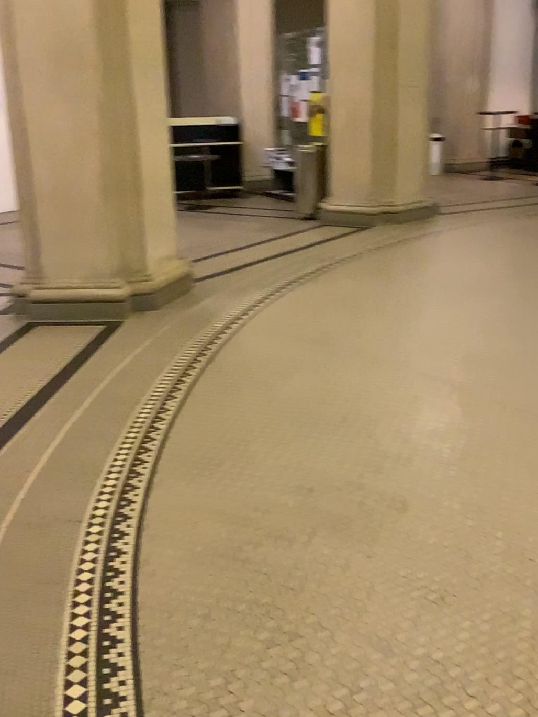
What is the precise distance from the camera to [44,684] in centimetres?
230

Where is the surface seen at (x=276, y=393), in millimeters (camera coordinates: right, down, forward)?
(40, 187, 4420)

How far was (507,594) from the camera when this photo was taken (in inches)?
104

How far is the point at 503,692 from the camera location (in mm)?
2218

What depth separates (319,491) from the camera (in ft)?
11.0

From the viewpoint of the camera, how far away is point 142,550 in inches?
116

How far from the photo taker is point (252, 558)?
114 inches

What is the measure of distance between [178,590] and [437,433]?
1.63 m

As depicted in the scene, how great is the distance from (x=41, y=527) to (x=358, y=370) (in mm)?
2183

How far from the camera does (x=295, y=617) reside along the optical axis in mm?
2556

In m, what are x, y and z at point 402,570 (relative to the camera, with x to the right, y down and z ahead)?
(0.44, 0.70, 2.79)

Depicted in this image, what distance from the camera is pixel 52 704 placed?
2.23m

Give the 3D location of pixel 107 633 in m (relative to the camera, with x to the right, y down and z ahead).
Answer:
(-0.47, 0.81, 2.49)

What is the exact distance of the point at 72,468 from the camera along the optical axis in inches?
143

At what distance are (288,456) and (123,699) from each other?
1593 mm
